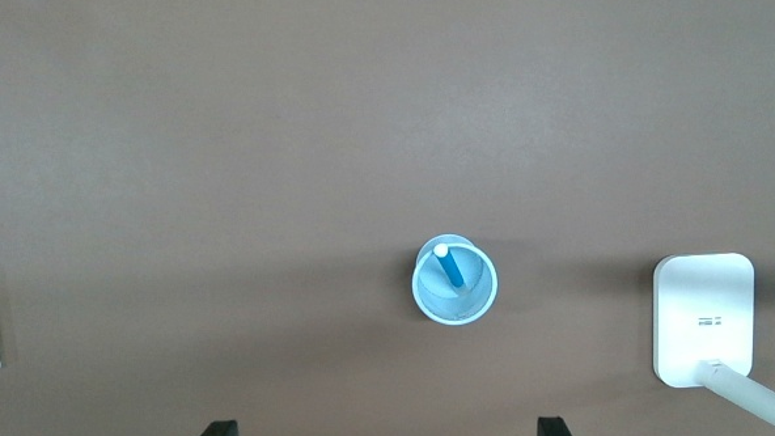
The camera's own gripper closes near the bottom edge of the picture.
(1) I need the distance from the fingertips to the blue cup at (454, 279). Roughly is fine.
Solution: 0.44 m
